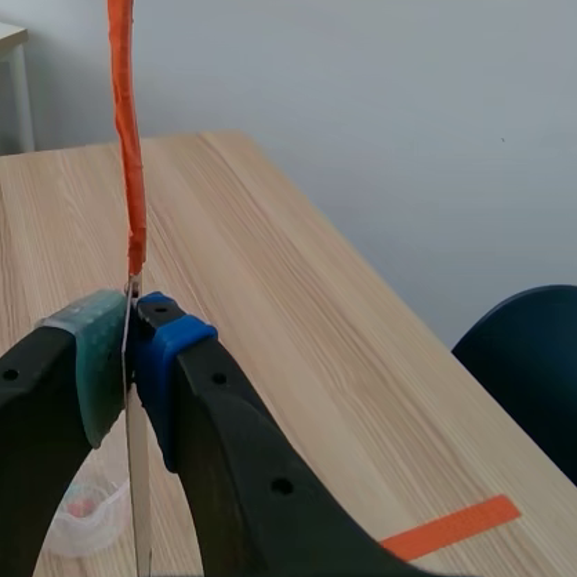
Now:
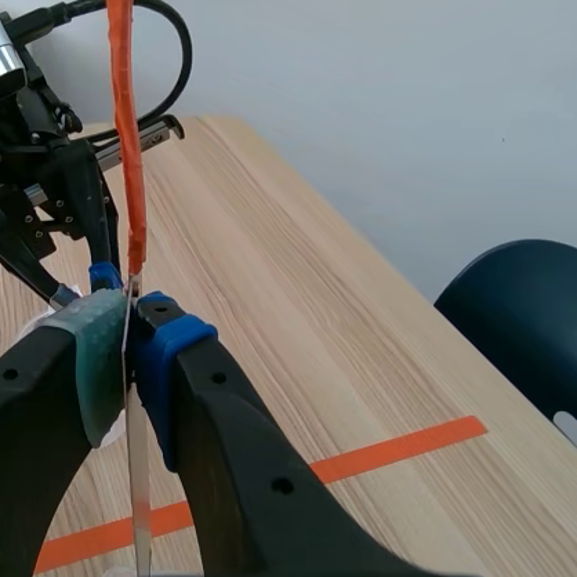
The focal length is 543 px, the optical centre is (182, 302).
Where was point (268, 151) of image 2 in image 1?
[274, 174]
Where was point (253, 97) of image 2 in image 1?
[256, 107]
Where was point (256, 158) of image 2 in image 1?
[261, 183]
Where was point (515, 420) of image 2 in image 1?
[550, 499]
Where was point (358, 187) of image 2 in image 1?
[367, 201]
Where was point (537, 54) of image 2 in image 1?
[562, 66]
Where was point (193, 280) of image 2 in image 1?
hidden
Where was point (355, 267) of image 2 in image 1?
[370, 313]
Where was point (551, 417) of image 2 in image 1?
out of view
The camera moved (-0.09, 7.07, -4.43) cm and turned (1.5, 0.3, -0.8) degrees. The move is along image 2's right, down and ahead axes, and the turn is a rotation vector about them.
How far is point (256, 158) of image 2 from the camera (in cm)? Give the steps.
Match in image 1: (261, 183)
Lens distortion: small
Corrected for the turn = (261, 183) rotated by (-1.5, -0.3, 0.8) degrees = (259, 199)
Disparity in y = 199 - 158 = 41 px
Pixels from centre = 199 - 302 = -103 px
Depth = (focal length * move down - pixels from centre * move ahead) / disparity = (543 * 7.07 - (-103) * (-4.43)) / 41 = (3839.01 - 456.29) / 41 = 3382.72 / 41 = 82.5 cm
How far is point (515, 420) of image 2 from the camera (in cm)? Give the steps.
Match in image 1: (550, 499)
Lens distortion: too large to triangulate
Depth by eye: about 47.3 cm
